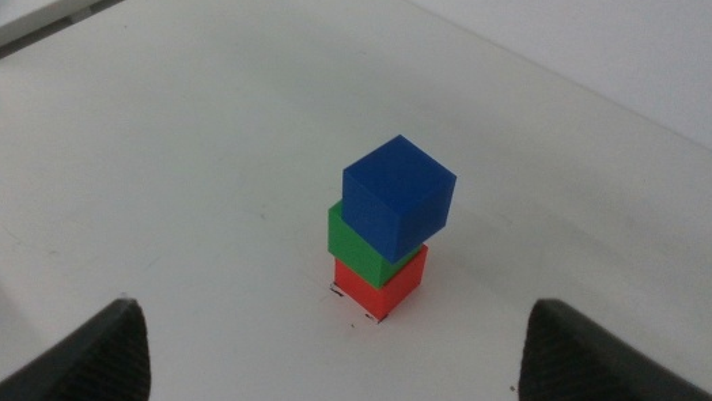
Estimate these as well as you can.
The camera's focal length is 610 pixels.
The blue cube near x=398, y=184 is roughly 70 mm across.
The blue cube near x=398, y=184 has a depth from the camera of 379 mm.
